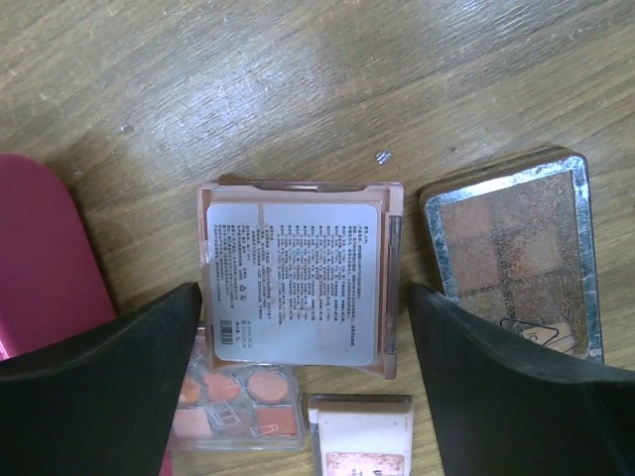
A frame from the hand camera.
Assess if the pink drawer seen at (40,258) is at a larger distance from the camera than the orange palette seen at (237,410). Answer yes or no.
Answer: No.
Compute the depth of the square labelled compact seen at (297,248) in camera coordinates. Give it in inches. Number only.
Answer: 5.1
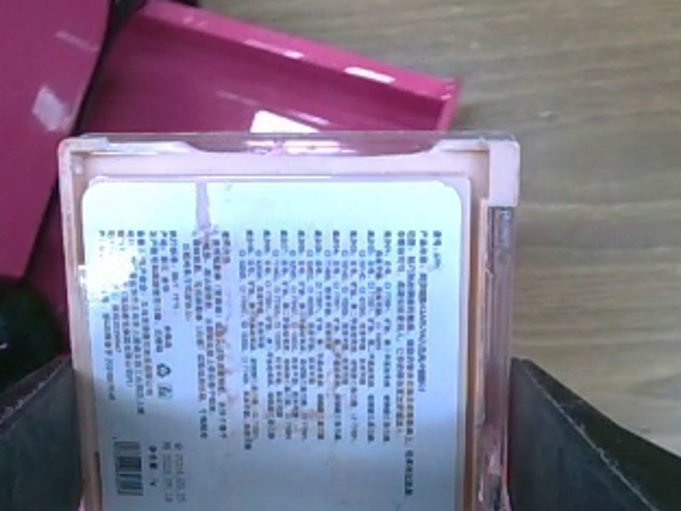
Assess if the spot at (192,440) is at a larger distance from the camera than the spot at (18,51). Answer yes or no.
Answer: No.
Compute the depth of the square peach plastic compact seen at (275,342) in camera coordinates. Give it in inches. Number only.
Answer: 5.3
